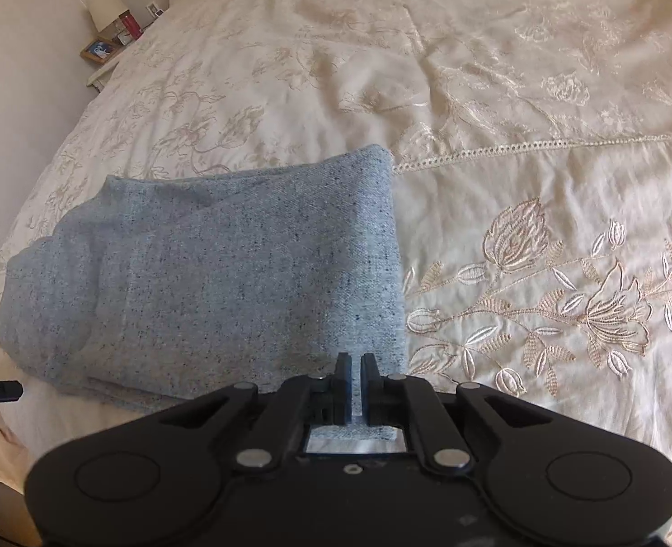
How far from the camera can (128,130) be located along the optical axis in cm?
43.2

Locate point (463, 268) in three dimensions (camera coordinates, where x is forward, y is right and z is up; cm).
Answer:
(18.5, 7.4, 0.3)

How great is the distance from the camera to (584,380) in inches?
5.47

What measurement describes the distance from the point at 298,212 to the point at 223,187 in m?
0.087

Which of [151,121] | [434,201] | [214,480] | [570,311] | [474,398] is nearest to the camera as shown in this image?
[214,480]

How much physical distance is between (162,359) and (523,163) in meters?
0.292

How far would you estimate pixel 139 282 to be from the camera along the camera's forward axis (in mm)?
257

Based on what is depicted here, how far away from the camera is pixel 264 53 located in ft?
1.251

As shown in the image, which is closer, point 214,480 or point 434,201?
point 214,480

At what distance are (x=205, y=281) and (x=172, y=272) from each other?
40 millimetres

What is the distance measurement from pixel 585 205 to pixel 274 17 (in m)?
0.553

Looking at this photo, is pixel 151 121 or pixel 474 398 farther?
pixel 151 121

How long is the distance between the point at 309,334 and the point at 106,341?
203 millimetres

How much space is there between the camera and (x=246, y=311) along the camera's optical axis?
20.9 cm

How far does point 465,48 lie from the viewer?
0.900 feet

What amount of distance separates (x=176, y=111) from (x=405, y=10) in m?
0.338

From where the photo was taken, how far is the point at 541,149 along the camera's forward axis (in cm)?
19.8

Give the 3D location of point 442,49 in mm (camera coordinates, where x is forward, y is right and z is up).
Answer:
(282, 106, 234)

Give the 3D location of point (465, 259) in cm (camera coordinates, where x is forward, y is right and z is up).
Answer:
(18.7, 7.5, 0.8)

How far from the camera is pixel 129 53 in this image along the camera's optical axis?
2.527ft

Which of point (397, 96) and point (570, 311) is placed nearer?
point (570, 311)

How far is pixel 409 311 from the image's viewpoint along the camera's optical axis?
18.8cm

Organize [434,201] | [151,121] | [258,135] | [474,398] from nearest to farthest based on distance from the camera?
[474,398] < [434,201] < [258,135] < [151,121]
